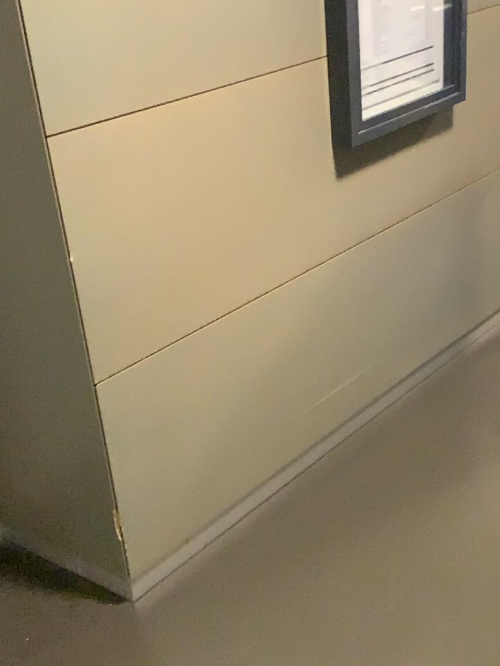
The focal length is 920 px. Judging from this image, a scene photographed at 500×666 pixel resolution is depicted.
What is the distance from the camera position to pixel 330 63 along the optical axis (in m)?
2.18

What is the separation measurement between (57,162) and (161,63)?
30 centimetres

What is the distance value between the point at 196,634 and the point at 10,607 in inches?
17.9

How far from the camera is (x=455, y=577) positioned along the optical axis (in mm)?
2091

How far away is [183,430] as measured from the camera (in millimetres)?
2114

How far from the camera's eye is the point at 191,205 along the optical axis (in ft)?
6.43

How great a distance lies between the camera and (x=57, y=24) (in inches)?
63.4

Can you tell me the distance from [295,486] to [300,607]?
45cm

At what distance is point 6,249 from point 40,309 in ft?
0.45

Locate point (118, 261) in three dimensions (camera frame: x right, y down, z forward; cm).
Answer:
(-26, -14, 185)

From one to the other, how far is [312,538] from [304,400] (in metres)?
0.37

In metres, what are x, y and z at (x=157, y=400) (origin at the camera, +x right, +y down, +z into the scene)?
(-0.20, 0.15, 2.02)

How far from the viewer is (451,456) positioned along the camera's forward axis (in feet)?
8.29

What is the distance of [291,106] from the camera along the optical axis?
2.12 m

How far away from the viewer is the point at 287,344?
2326 millimetres

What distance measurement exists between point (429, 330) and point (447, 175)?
1.59 ft

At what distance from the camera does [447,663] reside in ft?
6.13

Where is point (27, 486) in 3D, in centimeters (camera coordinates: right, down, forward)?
(-52, 36, 221)
